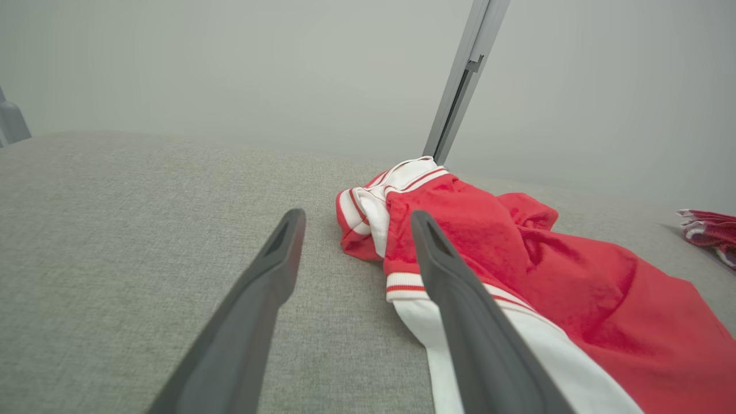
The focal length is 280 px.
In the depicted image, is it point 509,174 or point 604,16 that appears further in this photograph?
point 509,174

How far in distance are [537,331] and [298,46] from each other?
1.974 feet

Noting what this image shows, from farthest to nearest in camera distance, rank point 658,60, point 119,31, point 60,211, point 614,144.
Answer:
1. point 614,144
2. point 658,60
3. point 119,31
4. point 60,211

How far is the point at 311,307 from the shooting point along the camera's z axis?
176 millimetres

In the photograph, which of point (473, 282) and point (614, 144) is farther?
point (614, 144)

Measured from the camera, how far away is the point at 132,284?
0.167 meters

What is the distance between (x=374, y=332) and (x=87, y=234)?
0.699ft

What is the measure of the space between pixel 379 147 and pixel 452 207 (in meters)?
0.505

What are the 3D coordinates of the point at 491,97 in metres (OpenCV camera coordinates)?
(0.285, -0.230, 0.637)

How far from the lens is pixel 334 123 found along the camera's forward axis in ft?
2.135

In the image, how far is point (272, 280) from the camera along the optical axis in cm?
7.4

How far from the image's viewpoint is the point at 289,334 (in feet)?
0.525

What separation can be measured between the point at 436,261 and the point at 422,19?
0.599 metres

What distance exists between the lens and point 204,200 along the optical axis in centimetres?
24.5

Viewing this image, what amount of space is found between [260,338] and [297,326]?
109 millimetres

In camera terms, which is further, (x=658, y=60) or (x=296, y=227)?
(x=658, y=60)

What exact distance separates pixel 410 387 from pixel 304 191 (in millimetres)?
194

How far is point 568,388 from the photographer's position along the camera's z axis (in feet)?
0.404

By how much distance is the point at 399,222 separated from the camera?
190mm

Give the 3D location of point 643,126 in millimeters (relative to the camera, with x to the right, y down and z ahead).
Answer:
(701, -181, 683)

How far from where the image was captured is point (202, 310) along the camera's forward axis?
0.162 metres

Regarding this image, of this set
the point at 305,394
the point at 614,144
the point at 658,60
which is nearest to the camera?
the point at 305,394

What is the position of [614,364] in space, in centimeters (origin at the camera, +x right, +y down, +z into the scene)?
(14.9, 10.0, 16.0)
